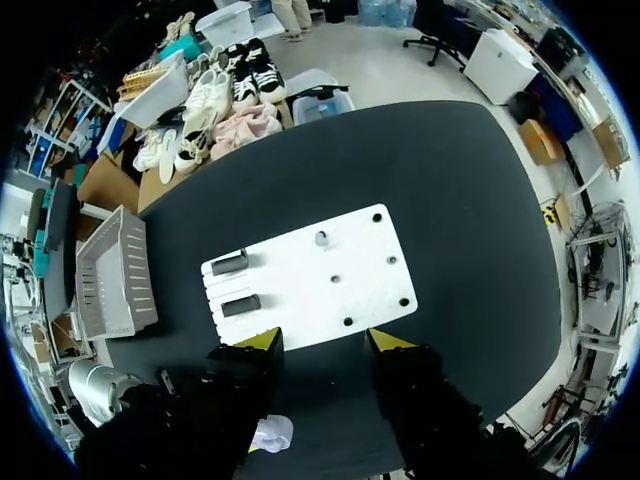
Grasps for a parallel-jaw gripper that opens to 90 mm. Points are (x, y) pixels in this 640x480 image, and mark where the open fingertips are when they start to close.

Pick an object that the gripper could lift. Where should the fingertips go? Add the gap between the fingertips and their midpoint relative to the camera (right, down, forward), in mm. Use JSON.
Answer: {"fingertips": [[230, 251], [238, 278]], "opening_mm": 43, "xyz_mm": [-130, 20, 287]}

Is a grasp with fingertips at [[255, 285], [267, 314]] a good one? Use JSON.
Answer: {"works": true}

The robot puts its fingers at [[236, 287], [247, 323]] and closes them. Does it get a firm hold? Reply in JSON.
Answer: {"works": true}

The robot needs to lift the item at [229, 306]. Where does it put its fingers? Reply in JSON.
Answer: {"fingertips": [[240, 290], [249, 318]]}

